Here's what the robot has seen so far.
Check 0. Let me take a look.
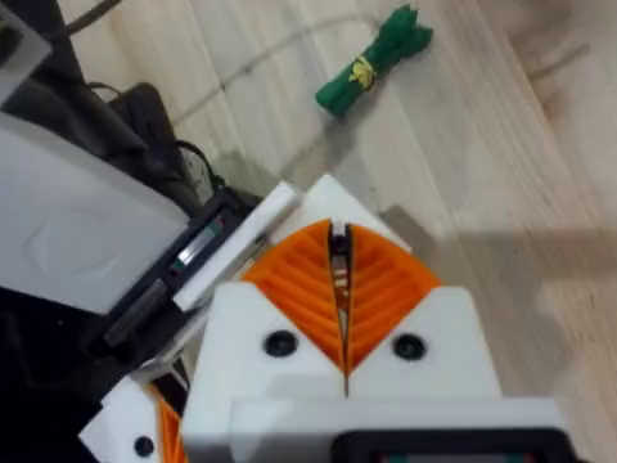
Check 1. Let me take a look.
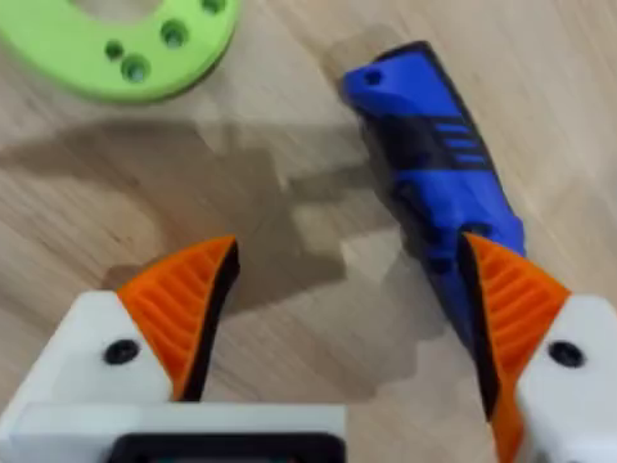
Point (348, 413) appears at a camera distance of 25.1 cm.
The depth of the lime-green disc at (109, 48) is 16.9 cm.
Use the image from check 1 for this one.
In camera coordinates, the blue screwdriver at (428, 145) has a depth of 20.1 cm.
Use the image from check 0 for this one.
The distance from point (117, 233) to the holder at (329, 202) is 8.7 cm.
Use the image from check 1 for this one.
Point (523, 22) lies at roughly 24.4 cm from the camera.
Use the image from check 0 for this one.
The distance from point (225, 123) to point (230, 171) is 4.4 cm.
